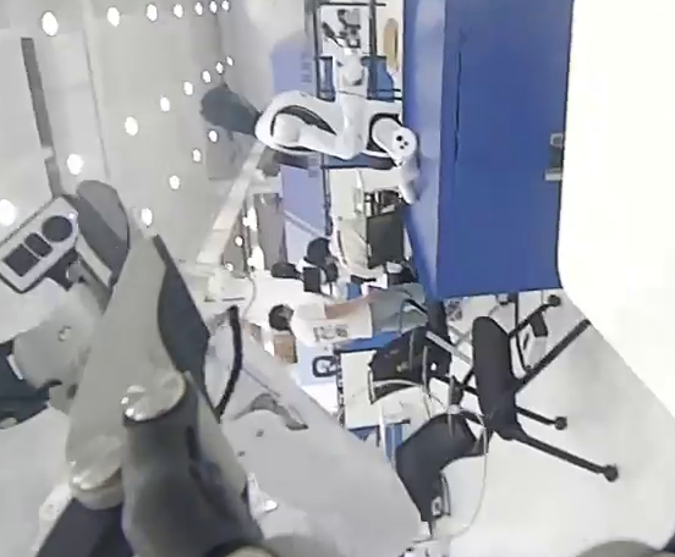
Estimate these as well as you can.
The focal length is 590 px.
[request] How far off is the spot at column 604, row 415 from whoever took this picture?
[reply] 214.4 centimetres.
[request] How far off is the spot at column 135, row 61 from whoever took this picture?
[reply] 640.6 centimetres.
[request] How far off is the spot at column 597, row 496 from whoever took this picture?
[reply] 223.5 centimetres.
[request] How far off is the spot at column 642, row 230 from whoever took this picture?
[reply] 55.6 centimetres.
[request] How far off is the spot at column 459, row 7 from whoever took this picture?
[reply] 95.4 centimetres.
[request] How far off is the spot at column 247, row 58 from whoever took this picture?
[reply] 682.9 centimetres.
